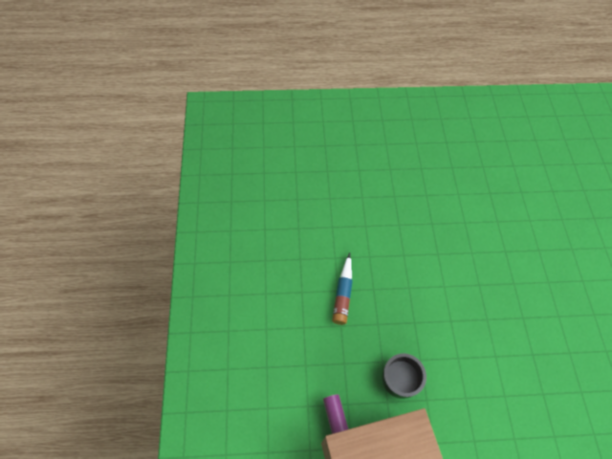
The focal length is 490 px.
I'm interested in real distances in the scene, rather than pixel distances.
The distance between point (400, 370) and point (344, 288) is 4.2 inches.
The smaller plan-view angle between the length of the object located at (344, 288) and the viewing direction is 7 deg.
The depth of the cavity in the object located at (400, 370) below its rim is 0.7 inches.
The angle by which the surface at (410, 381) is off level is 0 deg.
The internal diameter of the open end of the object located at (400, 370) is 1.4 inches.
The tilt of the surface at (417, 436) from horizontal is 0 deg.
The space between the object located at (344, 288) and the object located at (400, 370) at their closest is 2.4 inches.
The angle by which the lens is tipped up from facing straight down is 28 deg.
